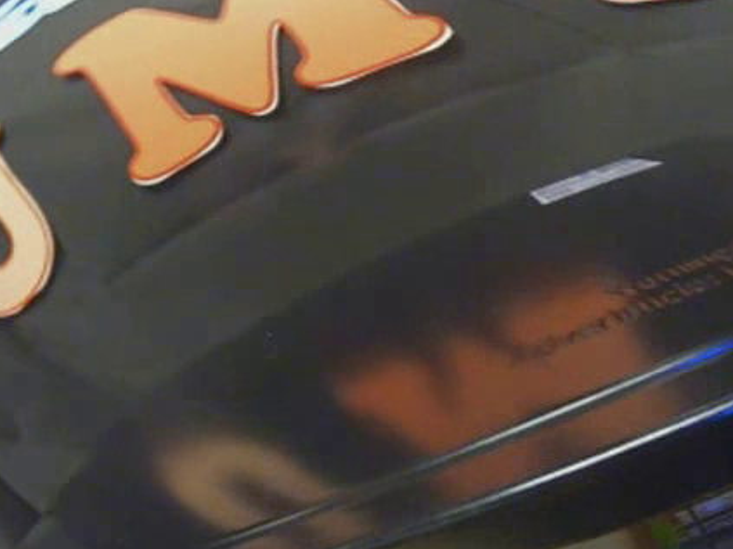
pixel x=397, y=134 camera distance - 0.561 metres
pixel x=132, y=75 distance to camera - 0.563 metres
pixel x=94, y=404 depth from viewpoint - 0.756 metres
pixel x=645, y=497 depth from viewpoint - 0.059 metres
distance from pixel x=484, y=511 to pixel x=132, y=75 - 0.654 metres
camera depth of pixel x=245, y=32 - 0.524 metres
